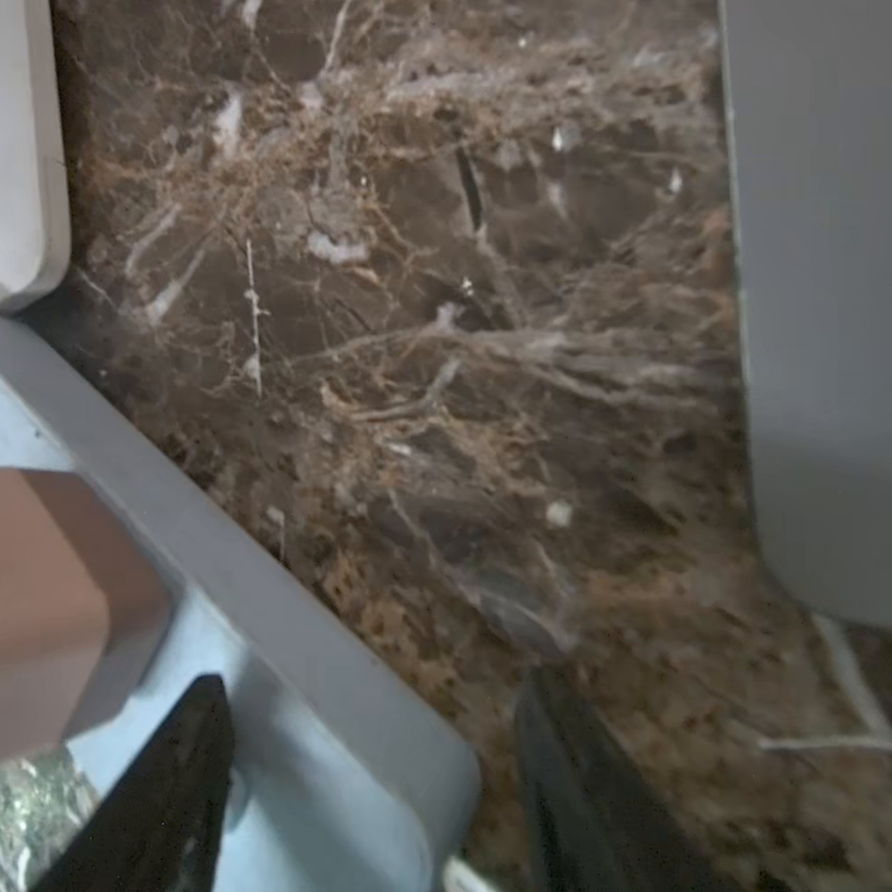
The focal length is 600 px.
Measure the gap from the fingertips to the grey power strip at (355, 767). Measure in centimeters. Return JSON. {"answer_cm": 1.0}
